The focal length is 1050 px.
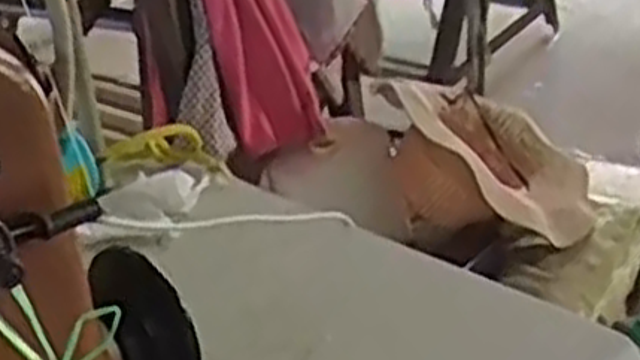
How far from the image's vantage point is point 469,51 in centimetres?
261.9

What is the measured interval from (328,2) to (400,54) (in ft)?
5.072

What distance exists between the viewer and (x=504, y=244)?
53.33 inches

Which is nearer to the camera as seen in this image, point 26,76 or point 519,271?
point 26,76

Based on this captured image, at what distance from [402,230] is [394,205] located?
0.037 metres

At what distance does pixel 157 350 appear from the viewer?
1.903 feet

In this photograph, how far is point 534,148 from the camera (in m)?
1.433

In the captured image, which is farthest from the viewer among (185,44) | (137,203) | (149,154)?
(185,44)

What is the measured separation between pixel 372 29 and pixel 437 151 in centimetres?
33.1

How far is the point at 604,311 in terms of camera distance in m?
1.247

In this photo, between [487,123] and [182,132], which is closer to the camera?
[182,132]

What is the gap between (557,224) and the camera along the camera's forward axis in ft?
4.355

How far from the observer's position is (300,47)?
1.318m

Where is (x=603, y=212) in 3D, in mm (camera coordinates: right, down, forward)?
(382, 44, 1409)

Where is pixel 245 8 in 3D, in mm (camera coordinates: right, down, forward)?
(-90, -207, 1277)

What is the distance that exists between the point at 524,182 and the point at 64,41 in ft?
3.209

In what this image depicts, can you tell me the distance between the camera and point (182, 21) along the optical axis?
1.253m

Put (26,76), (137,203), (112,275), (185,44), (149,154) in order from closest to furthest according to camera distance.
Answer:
(26,76) → (112,275) → (137,203) → (149,154) → (185,44)

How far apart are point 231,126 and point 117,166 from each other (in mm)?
369

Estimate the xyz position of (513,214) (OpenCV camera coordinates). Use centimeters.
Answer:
(23.1, 4.1, 125.0)

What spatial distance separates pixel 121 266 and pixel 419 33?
2.198m

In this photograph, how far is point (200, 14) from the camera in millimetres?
1256

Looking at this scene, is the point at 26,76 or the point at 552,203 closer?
the point at 26,76
